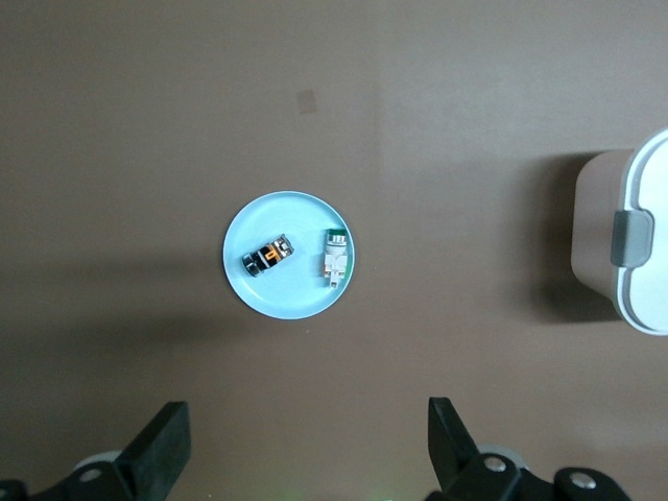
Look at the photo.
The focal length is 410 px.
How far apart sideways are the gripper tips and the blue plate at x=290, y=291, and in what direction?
0.059 metres to the left
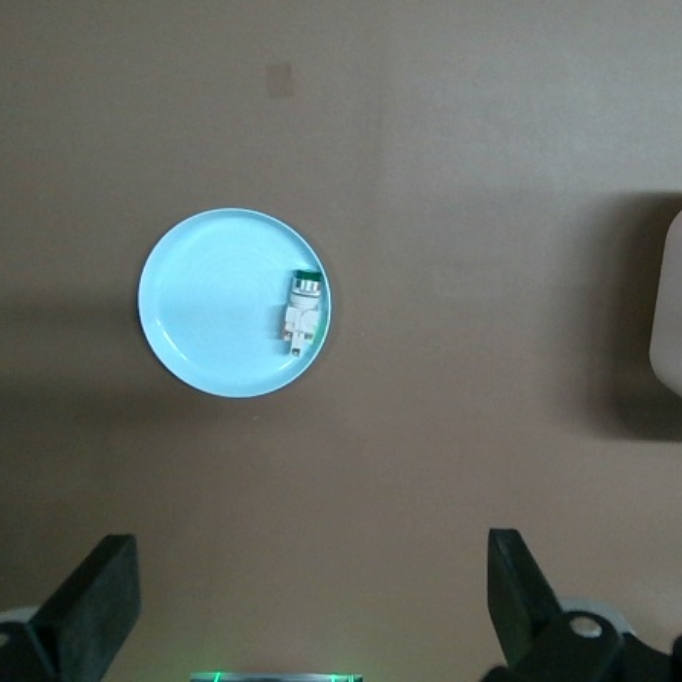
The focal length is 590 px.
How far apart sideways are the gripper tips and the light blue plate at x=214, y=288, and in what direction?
0.126 metres to the left
